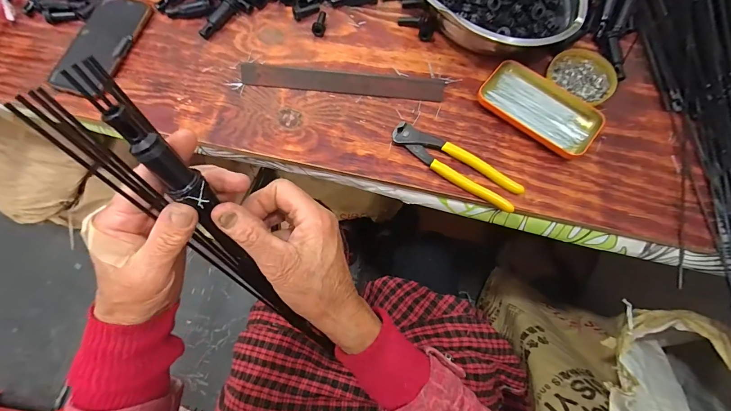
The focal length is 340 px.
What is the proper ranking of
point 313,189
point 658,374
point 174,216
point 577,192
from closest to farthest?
1. point 174,216
2. point 577,192
3. point 658,374
4. point 313,189

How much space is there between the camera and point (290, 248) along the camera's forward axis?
251 millimetres

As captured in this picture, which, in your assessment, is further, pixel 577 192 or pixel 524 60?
pixel 524 60

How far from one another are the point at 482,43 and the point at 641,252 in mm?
327

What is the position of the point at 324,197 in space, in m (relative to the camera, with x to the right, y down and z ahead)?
(-0.153, -0.030, 1.274)

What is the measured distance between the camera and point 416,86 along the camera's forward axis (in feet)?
1.467

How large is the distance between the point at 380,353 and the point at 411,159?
243 mm

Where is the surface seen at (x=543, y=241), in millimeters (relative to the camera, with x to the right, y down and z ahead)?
(579, 116, 1106)

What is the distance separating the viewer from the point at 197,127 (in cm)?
44.3

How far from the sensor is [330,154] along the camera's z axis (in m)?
0.424

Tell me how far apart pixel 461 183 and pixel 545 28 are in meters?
0.245

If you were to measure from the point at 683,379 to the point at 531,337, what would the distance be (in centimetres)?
26.3

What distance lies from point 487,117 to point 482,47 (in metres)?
0.097

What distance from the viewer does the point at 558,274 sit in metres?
1.070

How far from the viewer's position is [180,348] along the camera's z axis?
0.997ft

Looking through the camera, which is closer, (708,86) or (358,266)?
(708,86)

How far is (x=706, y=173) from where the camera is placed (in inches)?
16.23

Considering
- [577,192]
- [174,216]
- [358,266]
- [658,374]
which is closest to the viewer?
[174,216]

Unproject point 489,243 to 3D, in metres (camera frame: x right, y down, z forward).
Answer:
(0.441, 0.137, 1.209)

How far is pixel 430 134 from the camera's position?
43.2 cm

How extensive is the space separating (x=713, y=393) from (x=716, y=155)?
433 millimetres

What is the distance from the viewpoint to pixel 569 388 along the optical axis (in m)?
0.600

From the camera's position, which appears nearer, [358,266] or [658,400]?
[658,400]
